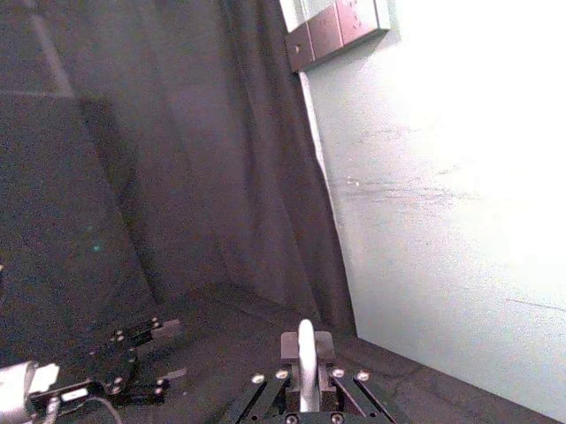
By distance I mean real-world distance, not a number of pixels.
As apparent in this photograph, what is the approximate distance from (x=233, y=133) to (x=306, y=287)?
447mm

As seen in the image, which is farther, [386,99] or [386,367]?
[386,99]

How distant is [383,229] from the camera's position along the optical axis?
812mm

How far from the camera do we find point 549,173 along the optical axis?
528 mm

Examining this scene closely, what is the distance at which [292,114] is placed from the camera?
0.86m

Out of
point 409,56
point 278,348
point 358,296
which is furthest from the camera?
point 358,296

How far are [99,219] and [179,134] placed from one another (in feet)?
0.85

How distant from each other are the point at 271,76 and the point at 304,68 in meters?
0.08

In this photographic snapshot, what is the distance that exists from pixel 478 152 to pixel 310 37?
43.1 cm

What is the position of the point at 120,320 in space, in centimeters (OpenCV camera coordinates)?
(-37.2, 24.8, 79.5)

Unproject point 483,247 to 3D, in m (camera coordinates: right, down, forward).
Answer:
(0.371, 0.065, 0.639)

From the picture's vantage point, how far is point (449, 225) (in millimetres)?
680

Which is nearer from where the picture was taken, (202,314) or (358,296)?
(202,314)

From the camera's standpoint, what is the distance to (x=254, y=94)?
85.1cm

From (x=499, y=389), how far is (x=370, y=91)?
26.23 inches

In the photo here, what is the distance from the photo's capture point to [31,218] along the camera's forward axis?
0.69 metres

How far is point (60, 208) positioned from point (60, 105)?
0.21 meters

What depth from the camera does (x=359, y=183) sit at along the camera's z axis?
83.1 cm

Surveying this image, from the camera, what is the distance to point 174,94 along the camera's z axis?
0.80m

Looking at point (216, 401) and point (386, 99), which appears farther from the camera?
point (386, 99)

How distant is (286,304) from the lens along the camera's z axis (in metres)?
0.94

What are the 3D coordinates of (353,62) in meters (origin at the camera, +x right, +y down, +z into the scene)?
(0.151, -0.323, 0.743)

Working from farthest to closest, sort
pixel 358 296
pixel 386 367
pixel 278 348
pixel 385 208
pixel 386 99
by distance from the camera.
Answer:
pixel 358 296 > pixel 385 208 > pixel 386 99 > pixel 278 348 > pixel 386 367
